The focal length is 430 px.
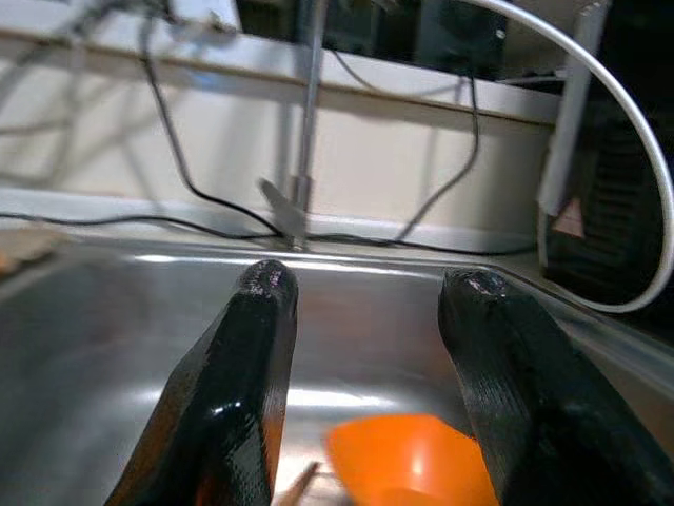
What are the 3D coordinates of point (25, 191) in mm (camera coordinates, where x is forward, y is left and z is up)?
(500, 368, 69)

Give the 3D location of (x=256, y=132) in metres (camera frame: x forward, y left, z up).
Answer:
(0.538, 0.102, 0.148)

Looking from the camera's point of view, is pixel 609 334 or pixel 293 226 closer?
pixel 609 334

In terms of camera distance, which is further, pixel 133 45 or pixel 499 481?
pixel 133 45

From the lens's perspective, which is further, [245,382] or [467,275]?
[467,275]

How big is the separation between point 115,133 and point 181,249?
0.568ft

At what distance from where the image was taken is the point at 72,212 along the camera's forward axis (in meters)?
0.50

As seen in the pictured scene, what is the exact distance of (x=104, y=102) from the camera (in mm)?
492

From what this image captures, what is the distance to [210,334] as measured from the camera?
0.227ft

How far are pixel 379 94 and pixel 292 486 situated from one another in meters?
0.46

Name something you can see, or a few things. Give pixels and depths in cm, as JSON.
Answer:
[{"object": "orange bowl", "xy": [415, 454], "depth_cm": 45.6}]

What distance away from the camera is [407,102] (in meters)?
0.56

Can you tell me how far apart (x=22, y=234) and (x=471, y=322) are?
462mm

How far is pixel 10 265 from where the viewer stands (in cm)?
32.7

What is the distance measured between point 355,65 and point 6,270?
41.0 cm

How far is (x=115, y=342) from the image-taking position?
0.43m

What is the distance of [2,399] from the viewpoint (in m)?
0.31

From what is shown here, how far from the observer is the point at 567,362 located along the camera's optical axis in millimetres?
62
